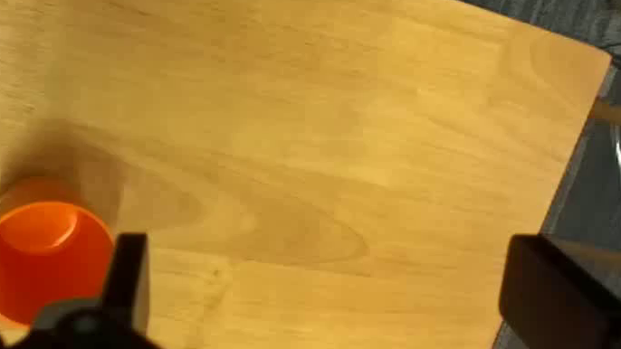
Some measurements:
How far is point (279, 7) from me, looking through this camera? Use mm.
=> 445
How far are point (379, 187) and point (544, 208) from each other? Use mm.
=> 163
Which is nearer to the camera, would you say: point (379, 187) or point (46, 33)?
=> point (46, 33)
What depth does the camera see point (544, 208) at? Use mm.
=> 599
How much distance separates the camera from point (542, 33)? Use mm.
=> 541
Of point (309, 249) and point (61, 28), which sits deeper in the scene?
=> point (309, 249)
Not the pixel distance, the real one: how far is point (61, 28) from point (309, 249)? Use mm.
=> 244
